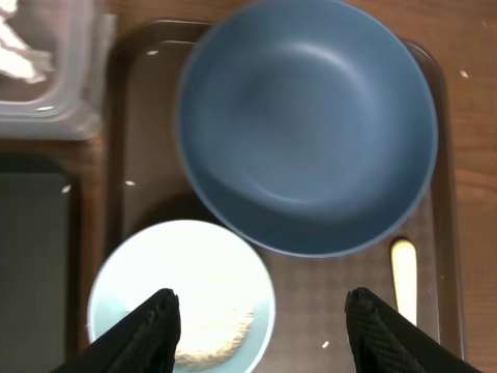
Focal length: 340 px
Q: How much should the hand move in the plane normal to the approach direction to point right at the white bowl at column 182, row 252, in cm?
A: Move 6.0 cm left and 8.8 cm down.
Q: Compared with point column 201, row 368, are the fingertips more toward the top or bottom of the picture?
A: The fingertips are nearer the top of the picture than point column 201, row 368.
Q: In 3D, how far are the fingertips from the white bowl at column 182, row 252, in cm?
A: It measures 17.7 cm.
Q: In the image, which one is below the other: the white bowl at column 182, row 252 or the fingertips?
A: In the image, the fingertips are below the white bowl at column 182, row 252.
